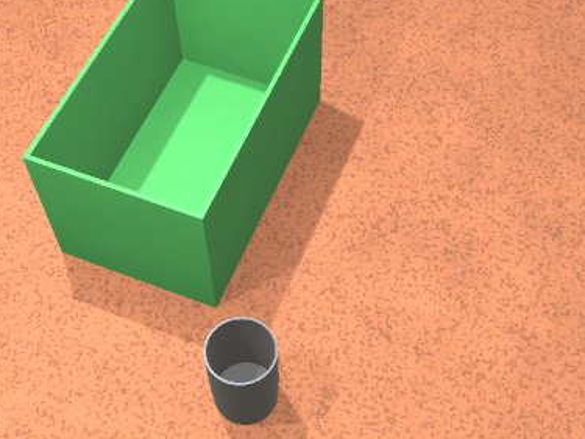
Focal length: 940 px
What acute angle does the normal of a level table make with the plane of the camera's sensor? 57 degrees
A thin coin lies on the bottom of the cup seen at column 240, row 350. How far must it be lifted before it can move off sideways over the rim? 84 mm
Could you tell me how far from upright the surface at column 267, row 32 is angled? 0 degrees
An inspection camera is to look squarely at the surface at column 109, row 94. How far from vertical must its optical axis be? 90 degrees
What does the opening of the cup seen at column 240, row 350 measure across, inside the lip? 57 mm
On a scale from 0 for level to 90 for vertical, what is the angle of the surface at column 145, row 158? 0 degrees
